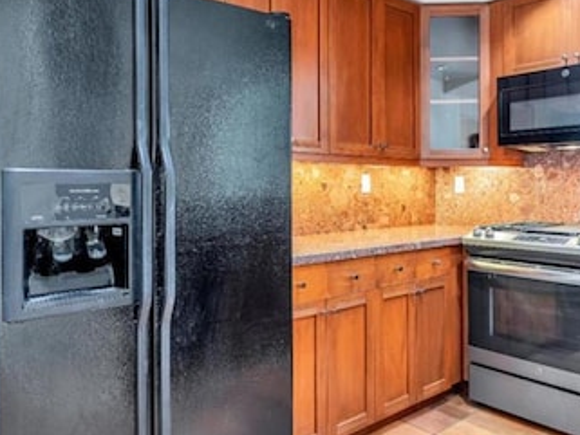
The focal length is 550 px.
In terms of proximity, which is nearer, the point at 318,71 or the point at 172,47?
the point at 172,47

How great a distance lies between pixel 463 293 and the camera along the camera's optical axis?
3.10 meters

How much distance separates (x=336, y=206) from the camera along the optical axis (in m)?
3.29

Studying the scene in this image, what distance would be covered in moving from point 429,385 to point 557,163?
1.58 meters

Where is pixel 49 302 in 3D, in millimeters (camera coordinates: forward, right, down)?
(1527, -653, 227)

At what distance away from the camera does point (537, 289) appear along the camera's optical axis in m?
2.74

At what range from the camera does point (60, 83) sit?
151cm

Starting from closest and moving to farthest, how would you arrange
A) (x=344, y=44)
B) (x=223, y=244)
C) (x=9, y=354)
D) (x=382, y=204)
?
(x=9, y=354)
(x=223, y=244)
(x=344, y=44)
(x=382, y=204)

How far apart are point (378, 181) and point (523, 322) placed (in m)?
1.21

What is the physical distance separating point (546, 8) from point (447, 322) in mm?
1860

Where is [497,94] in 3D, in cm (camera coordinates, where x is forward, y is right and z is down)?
(318, 122, -73)

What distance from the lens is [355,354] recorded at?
258 centimetres

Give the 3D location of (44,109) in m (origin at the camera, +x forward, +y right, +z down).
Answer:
(1.49, -0.67, -0.30)

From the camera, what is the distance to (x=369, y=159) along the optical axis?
3.10 metres

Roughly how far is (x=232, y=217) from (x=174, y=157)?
0.94ft

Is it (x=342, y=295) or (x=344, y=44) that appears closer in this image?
(x=342, y=295)

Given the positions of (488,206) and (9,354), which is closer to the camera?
(9,354)

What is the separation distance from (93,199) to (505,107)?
2450 mm

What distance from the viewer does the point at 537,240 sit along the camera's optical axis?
2743 mm

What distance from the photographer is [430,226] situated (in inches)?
147

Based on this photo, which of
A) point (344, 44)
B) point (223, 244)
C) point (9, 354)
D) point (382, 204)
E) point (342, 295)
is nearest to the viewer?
point (9, 354)

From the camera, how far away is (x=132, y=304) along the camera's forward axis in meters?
1.66

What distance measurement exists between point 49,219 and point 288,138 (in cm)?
87
